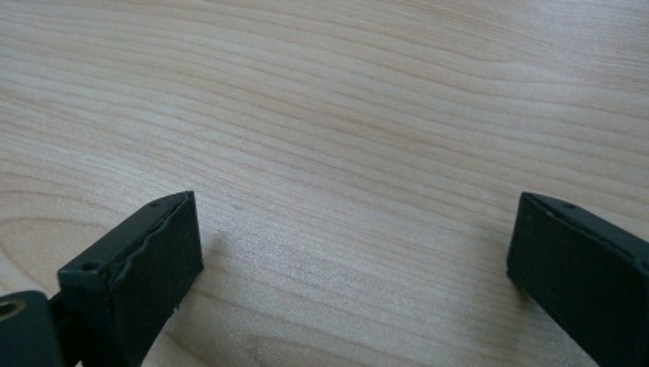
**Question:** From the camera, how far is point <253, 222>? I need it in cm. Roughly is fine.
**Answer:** about 10 cm

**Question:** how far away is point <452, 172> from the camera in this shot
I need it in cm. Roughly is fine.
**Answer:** about 11 cm

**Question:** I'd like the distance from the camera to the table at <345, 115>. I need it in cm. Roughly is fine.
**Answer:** about 12 cm

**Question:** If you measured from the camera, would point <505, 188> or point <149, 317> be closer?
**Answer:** point <149, 317>

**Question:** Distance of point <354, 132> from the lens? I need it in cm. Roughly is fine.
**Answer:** about 12 cm

